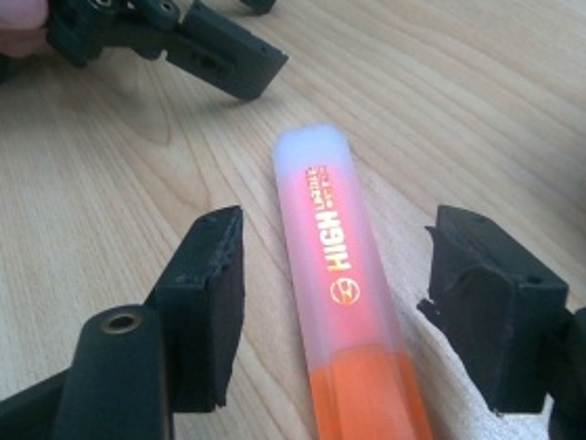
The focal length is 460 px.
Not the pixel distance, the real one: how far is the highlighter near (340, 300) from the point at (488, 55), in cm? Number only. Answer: 13.2
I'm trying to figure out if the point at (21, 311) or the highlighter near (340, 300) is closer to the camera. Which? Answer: highlighter near (340, 300)
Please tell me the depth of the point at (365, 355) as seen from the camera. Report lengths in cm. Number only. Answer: 10.5
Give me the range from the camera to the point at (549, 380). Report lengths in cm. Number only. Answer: 7.0
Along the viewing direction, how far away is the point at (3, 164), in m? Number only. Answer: 0.185
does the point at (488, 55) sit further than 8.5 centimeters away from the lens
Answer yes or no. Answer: Yes.
